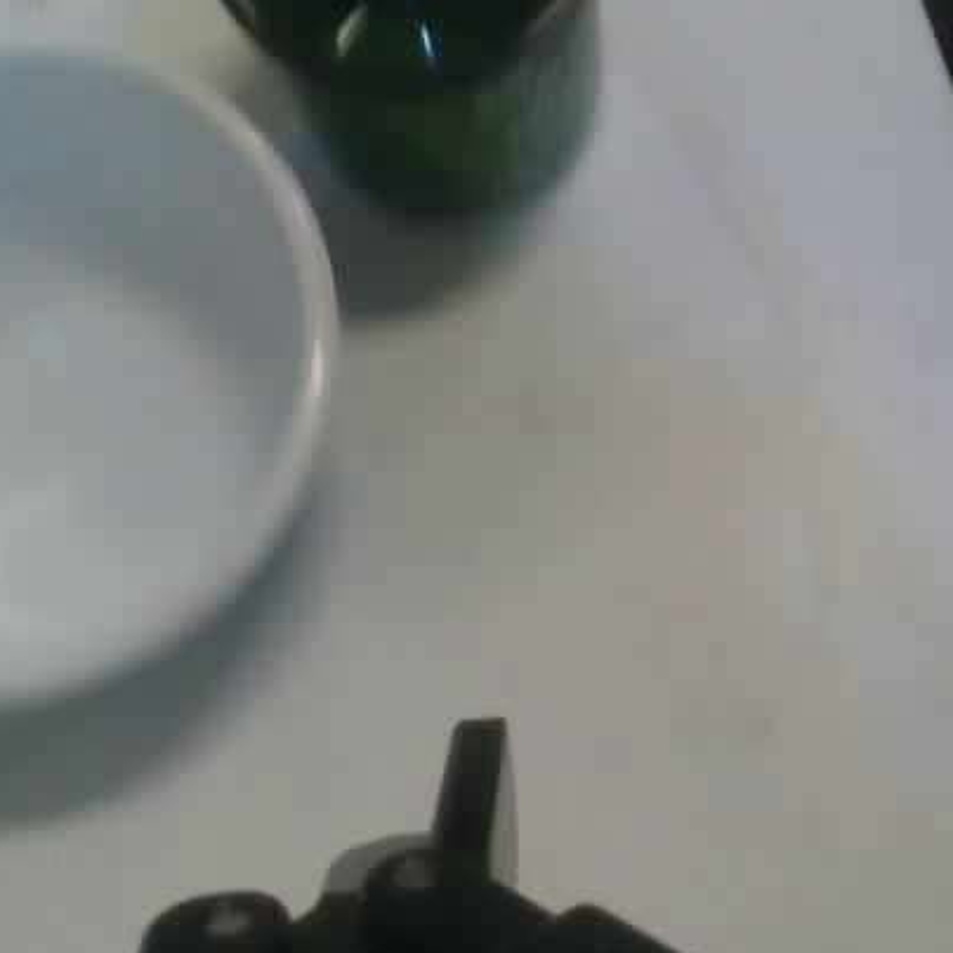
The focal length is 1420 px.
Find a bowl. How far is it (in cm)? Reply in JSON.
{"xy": [38, 366], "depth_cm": 36.4}
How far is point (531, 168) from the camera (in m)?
0.365
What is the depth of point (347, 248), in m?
0.378
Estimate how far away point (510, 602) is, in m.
0.348
